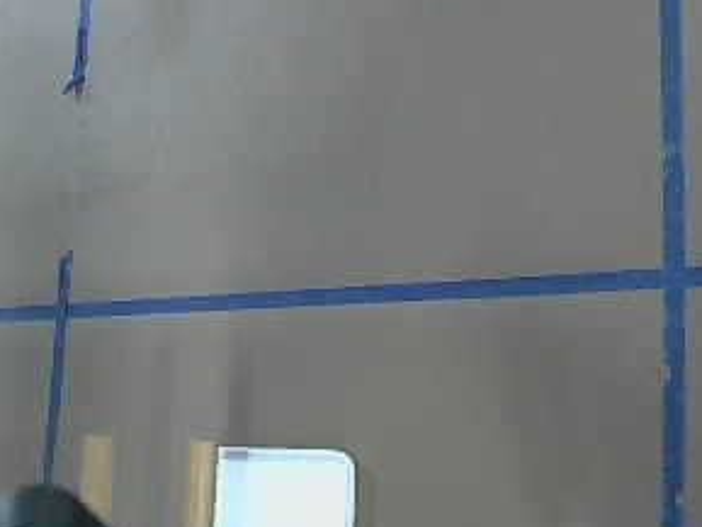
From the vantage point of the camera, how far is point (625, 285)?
0.551 m

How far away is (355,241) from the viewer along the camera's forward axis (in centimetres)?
63.5

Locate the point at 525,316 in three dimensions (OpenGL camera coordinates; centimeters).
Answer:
(8.8, -2.7, -57.4)

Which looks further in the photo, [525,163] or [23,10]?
[23,10]

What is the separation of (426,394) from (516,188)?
11.7 cm

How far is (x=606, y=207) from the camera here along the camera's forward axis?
1.849ft

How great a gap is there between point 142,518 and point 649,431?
12.37 inches

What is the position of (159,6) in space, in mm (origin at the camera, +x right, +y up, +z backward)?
(-127, 170, -746)

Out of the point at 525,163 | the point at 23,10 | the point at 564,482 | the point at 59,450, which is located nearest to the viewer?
the point at 564,482

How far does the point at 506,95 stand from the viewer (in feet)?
1.979

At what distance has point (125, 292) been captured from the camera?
2.359 feet

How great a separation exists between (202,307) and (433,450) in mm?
180

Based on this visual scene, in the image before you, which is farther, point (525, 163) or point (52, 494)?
point (525, 163)

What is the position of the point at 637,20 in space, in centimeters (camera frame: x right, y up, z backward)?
(14.1, 11.9, -57.4)

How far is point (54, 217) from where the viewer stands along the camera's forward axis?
30.09 inches

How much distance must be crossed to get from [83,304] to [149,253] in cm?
6.2

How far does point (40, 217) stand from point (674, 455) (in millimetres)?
456

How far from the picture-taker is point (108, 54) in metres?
0.765

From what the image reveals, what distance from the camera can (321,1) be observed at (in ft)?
2.222

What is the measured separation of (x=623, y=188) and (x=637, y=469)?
136 millimetres

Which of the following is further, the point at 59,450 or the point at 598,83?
the point at 59,450

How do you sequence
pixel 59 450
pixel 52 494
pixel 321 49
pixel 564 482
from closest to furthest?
1. pixel 52 494
2. pixel 564 482
3. pixel 321 49
4. pixel 59 450

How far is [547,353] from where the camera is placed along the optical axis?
1.853 ft
